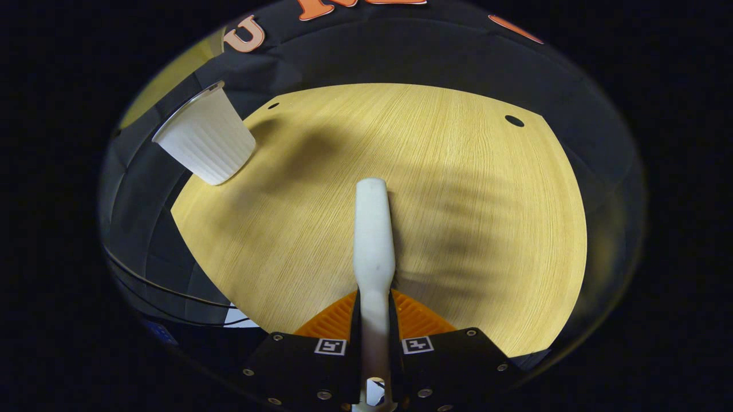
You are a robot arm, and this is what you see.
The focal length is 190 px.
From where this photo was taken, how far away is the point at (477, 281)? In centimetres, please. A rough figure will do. It's roughly 13cm from the lens.
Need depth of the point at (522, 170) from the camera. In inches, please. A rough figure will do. That's 7in.
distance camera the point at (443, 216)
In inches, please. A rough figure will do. Estimated at 7in.
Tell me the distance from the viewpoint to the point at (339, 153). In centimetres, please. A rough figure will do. Depth: 24cm.
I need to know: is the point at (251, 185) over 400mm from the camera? No.
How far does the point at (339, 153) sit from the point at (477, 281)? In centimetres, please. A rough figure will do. My estimate is 24cm.
